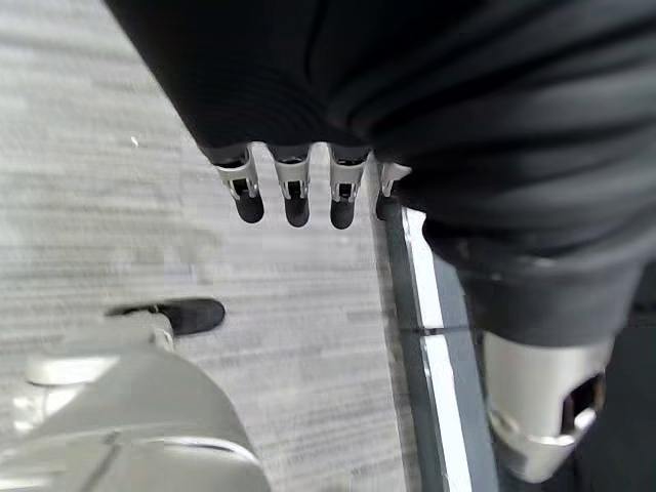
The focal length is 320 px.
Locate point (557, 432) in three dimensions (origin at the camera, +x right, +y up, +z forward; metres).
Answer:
(0.053, -0.040, 0.077)

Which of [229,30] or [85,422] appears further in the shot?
[85,422]

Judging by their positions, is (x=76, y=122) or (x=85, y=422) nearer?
(x=85, y=422)

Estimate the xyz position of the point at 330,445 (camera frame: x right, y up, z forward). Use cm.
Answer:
(-1.0, -36.0, 64.1)

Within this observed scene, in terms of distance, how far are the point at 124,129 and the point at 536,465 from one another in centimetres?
77.3

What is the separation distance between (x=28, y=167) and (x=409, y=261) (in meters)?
0.708

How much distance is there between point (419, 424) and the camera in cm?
68.2

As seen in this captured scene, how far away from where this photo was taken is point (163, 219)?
61.1cm

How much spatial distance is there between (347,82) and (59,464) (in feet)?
0.519

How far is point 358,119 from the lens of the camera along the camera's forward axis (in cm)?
6.8

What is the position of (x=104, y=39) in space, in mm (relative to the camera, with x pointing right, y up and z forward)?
(-468, 457, 642)

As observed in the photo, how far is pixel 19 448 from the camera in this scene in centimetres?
12.8

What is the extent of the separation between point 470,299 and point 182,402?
159 mm

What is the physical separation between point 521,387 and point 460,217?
43mm

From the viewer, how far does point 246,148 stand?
0.118 m

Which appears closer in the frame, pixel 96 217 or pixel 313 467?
pixel 96 217

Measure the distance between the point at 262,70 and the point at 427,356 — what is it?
2.018ft

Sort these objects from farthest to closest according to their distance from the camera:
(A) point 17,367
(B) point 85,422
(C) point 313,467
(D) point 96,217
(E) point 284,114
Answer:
(C) point 313,467 → (D) point 96,217 → (A) point 17,367 → (B) point 85,422 → (E) point 284,114

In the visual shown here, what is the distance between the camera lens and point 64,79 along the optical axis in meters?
0.598

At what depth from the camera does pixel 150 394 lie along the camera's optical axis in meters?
0.174

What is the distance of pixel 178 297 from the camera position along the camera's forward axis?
23.31 inches

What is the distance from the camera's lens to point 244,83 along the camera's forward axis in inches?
2.72

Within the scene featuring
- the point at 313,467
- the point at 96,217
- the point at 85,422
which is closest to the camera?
the point at 85,422
